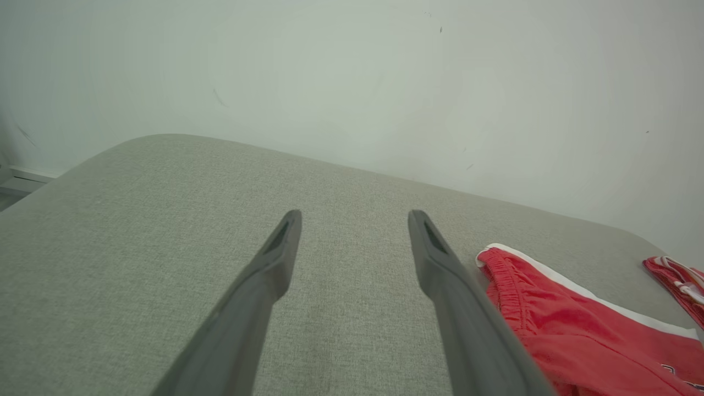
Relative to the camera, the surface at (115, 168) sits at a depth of 0.31 meters.
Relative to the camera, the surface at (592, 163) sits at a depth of 0.62 meters.
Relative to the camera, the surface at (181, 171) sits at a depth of 0.32 meters.
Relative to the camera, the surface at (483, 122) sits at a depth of 0.56 meters.
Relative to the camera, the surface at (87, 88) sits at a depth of 0.52 meters.
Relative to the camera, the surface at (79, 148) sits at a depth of 0.58 meters.
